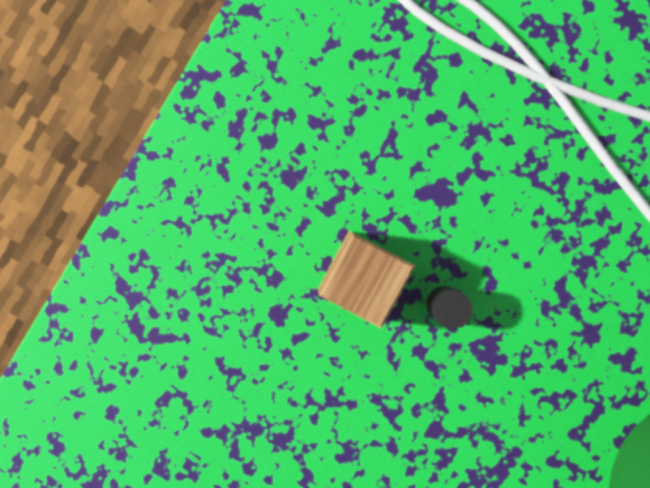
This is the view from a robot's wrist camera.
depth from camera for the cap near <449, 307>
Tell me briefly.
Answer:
I'd say 39.7 cm.
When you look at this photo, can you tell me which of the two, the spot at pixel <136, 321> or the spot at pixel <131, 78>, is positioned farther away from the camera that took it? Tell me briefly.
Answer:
The spot at pixel <131, 78> sits farther back.
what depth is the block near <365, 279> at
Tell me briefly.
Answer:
38.4 cm or so.
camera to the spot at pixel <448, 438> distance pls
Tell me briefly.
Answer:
Maybe 42.6 cm.
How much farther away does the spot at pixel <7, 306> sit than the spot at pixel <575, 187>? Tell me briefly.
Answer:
It's 67.6 cm farther away.
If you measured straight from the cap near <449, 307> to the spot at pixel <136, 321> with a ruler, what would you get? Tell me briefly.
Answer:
Best guess: 17.3 cm.
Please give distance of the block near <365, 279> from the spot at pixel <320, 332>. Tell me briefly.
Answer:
Around 5.4 cm.
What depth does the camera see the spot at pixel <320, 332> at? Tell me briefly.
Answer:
42.1 cm.
